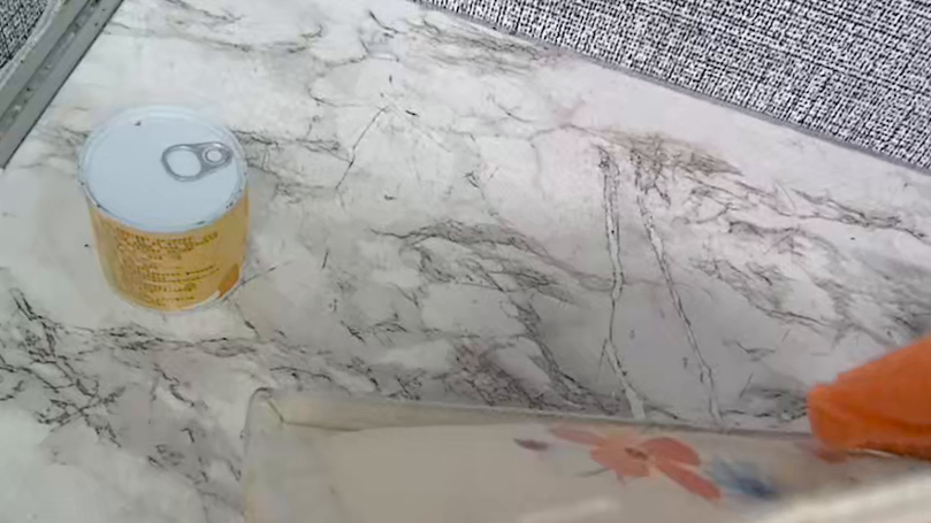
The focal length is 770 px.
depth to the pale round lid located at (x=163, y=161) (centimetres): 36.2
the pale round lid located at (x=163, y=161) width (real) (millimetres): 74
